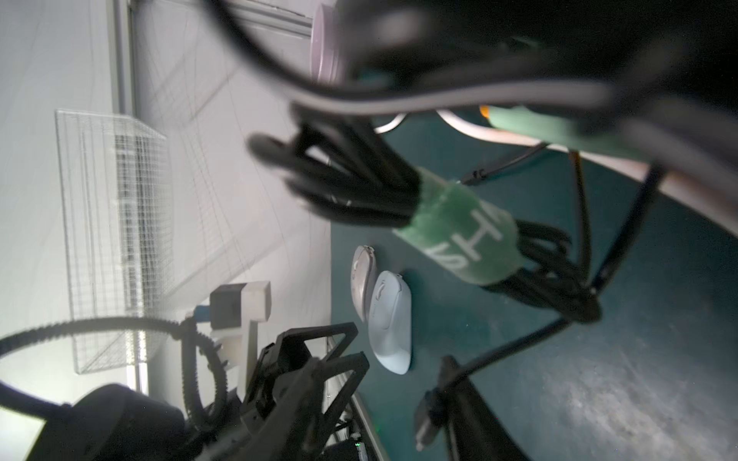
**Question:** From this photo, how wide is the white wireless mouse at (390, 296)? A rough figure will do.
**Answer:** Maybe 5 cm.

